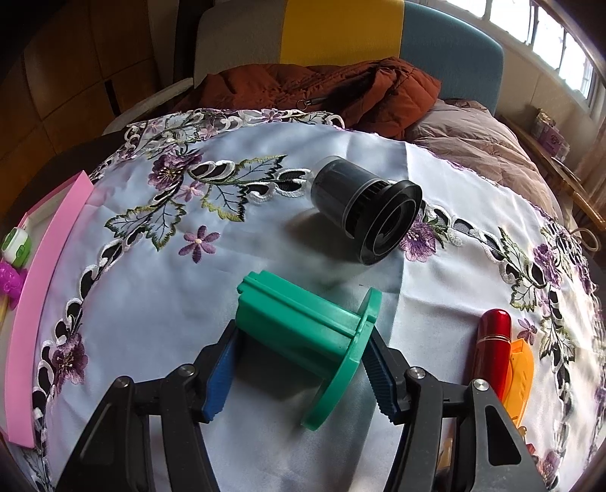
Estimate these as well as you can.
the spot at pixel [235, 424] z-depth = 9.2 centimeters
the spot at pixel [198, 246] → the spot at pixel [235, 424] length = 11.2 centimeters
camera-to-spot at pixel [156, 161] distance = 20.8 centimeters
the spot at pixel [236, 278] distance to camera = 13.6 centimeters
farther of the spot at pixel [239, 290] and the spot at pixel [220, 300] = the spot at pixel [220, 300]
